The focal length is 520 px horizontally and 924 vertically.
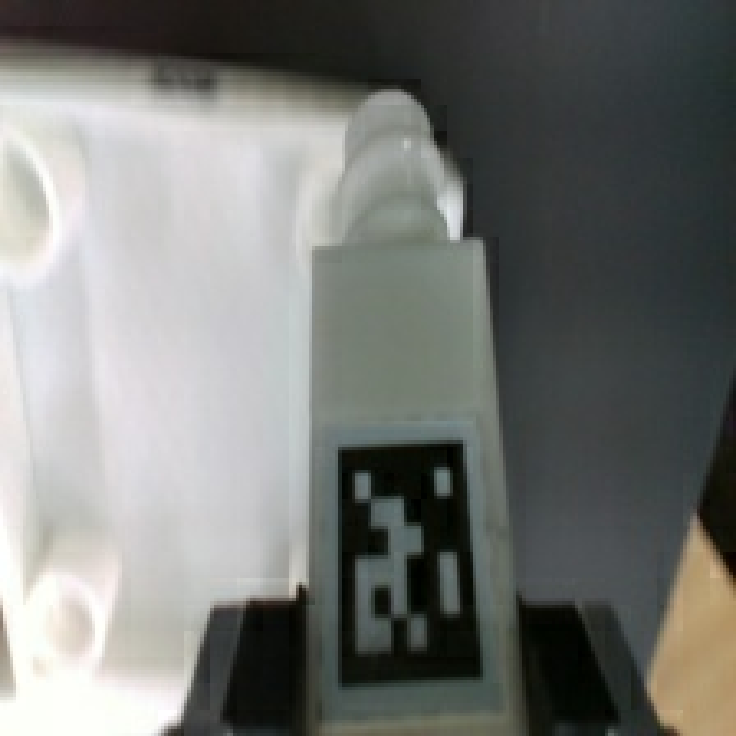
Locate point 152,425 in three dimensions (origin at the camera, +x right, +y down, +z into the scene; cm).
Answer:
(-9.8, 1.6, 23.2)

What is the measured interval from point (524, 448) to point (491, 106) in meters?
0.094

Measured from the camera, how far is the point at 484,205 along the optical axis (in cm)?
22.3

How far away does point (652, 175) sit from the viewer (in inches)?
8.88

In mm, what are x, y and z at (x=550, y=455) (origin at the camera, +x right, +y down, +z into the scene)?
(86, 26, 254)

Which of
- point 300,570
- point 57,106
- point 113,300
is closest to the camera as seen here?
point 57,106

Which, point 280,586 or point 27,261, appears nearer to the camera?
point 27,261

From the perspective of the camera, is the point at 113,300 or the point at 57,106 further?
the point at 113,300

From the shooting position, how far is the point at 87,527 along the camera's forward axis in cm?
24.1

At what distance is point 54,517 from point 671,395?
0.292 meters

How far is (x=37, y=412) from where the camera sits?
0.743 feet

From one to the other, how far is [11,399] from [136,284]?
0.061 metres

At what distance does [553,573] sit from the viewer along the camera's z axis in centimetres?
27.0

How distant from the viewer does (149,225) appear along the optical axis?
0.213m

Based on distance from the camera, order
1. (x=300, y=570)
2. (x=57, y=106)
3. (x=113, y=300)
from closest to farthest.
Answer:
(x=57, y=106), (x=113, y=300), (x=300, y=570)

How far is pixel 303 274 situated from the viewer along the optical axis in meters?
0.222

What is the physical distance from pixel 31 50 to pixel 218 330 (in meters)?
0.089

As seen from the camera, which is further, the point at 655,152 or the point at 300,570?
the point at 300,570

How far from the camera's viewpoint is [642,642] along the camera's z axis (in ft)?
0.938

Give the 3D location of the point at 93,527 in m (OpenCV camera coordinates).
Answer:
(-0.129, 0.043, 0.241)

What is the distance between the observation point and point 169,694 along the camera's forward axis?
256 millimetres

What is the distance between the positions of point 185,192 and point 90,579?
11.0cm
